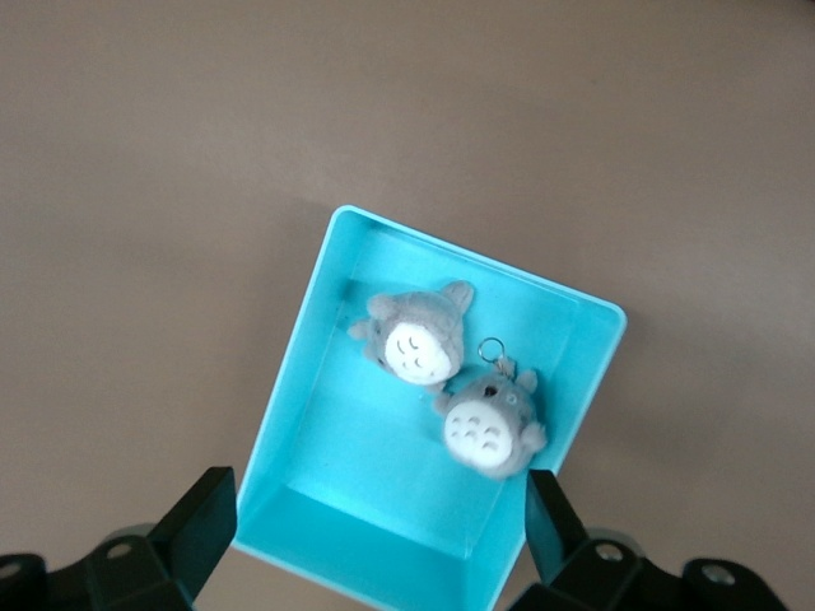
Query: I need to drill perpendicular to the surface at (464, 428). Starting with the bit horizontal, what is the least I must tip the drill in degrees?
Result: 66 deg
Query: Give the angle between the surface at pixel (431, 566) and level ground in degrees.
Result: 85 deg
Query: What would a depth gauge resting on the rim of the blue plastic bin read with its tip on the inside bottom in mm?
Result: 96 mm
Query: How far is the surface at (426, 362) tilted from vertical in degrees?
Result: 65 deg
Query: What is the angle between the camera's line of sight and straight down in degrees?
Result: 10 deg
